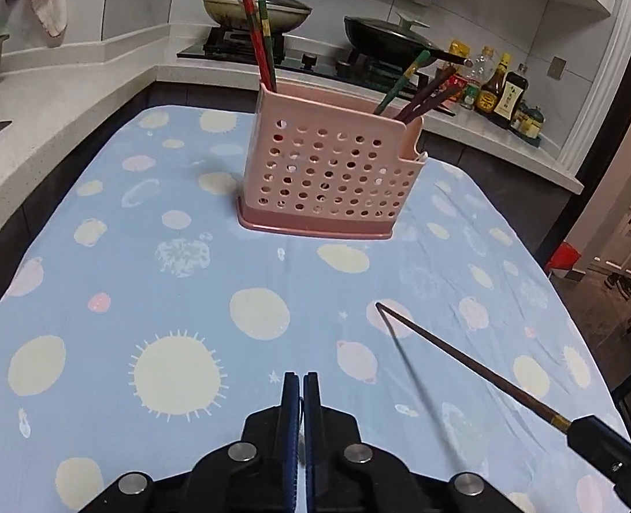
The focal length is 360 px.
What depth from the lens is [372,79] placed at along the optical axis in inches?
37.35

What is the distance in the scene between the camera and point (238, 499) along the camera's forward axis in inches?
2.43

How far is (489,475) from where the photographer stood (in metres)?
0.216

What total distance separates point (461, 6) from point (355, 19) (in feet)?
1.906

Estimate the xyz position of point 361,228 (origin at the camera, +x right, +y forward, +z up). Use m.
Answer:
(0.052, 0.404, 0.033)

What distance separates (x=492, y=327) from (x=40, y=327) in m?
0.431

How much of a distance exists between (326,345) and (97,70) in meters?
0.705

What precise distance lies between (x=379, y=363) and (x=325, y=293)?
0.081 metres

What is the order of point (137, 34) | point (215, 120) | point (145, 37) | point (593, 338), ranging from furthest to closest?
1. point (593, 338)
2. point (145, 37)
3. point (137, 34)
4. point (215, 120)

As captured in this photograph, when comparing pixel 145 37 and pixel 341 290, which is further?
pixel 145 37

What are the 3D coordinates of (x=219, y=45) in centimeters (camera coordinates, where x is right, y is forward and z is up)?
(-26.0, 84.5, 59.8)

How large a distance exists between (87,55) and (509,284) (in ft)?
3.069

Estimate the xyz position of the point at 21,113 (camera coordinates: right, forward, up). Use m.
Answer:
(-0.427, 0.359, 0.227)

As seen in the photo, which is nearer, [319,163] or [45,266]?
[45,266]

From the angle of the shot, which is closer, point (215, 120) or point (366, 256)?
point (366, 256)

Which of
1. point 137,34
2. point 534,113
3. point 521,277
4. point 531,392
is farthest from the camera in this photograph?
point 534,113

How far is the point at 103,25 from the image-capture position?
56.7cm

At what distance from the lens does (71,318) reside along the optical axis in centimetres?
22.2

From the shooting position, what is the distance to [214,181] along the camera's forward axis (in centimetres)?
41.3

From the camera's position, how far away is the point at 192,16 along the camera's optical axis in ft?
3.399

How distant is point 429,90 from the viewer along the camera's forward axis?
300 millimetres

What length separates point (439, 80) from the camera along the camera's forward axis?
0.293m

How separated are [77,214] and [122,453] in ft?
0.824
